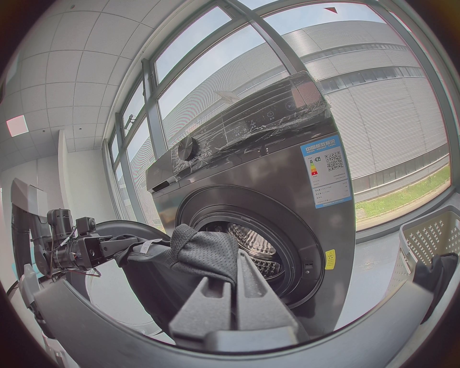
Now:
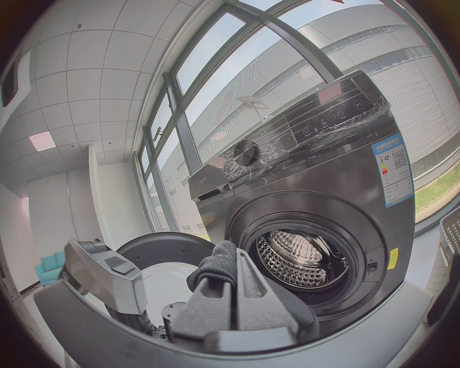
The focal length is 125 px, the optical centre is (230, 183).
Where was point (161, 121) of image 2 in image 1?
[134, 108]
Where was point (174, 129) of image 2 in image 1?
[145, 118]
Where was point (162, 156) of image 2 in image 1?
[133, 145]
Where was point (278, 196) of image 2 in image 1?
[214, 190]
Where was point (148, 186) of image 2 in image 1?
[117, 177]
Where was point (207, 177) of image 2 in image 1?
[159, 170]
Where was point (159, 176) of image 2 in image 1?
[128, 167]
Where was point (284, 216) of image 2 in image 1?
[220, 209]
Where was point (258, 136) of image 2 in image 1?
[199, 134]
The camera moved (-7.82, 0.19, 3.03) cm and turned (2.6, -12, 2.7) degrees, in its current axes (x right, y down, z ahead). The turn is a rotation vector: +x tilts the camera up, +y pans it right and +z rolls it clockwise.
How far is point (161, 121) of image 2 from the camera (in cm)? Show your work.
Match in image 1: (134, 108)
Lens distortion: too large to triangulate
Depth ≈ 203.1 cm
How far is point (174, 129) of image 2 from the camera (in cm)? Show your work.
Match in image 1: (145, 118)
Lens distortion: too large to triangulate
Depth ≈ 182.9 cm
